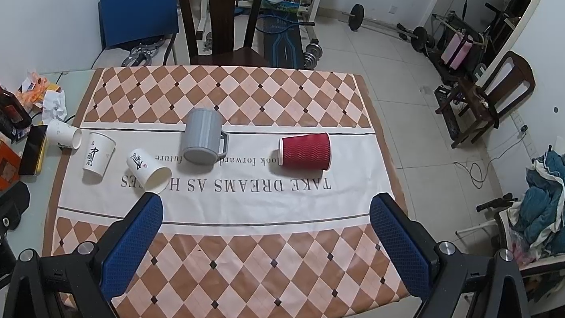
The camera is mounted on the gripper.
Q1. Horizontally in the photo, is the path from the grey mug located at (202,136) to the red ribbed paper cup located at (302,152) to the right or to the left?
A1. right

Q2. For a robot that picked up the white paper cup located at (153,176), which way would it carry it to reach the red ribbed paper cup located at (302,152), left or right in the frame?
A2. right

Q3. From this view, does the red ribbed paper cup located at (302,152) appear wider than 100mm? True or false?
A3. false

